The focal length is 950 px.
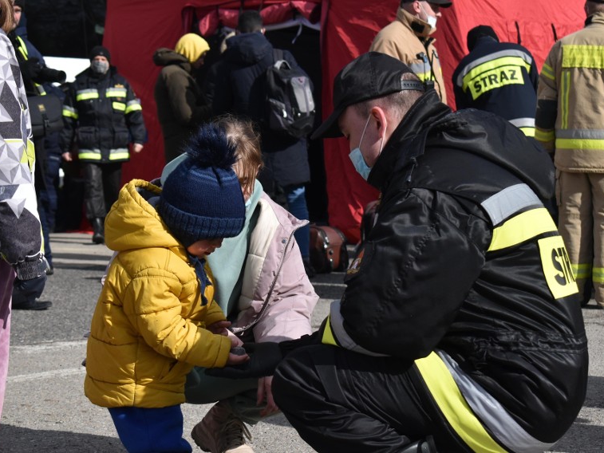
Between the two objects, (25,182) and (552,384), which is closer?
(552,384)

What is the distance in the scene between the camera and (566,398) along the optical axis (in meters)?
2.53

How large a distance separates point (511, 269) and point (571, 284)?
9.3 inches

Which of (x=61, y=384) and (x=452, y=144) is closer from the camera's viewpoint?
(x=452, y=144)

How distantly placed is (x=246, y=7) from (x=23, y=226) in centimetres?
795

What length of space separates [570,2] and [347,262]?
4.19m

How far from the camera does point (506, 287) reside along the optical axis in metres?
2.51

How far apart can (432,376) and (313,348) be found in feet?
1.22

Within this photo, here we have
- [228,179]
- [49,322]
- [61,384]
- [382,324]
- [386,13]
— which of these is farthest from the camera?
[386,13]

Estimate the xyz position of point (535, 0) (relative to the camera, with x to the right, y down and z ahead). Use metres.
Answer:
(2.45, -2.37, 9.92)

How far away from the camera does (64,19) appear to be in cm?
1334

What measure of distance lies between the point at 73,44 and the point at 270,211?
10826 mm

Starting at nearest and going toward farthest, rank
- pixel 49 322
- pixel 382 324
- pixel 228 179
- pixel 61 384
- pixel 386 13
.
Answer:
1. pixel 382 324
2. pixel 228 179
3. pixel 61 384
4. pixel 49 322
5. pixel 386 13

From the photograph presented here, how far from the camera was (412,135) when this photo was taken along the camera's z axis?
2636 millimetres

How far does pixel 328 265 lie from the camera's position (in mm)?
7962

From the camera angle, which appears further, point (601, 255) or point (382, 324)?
point (601, 255)

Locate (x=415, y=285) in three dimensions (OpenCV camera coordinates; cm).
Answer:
(29, 15, 241)

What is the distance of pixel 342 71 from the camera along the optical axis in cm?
283

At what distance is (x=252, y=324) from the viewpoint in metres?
3.36

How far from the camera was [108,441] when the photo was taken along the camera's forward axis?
3.85 meters

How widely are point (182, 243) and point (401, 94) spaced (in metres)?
0.83

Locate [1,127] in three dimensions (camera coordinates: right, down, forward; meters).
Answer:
(-0.95, -0.31, 3.03)

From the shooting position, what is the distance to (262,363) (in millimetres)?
3014
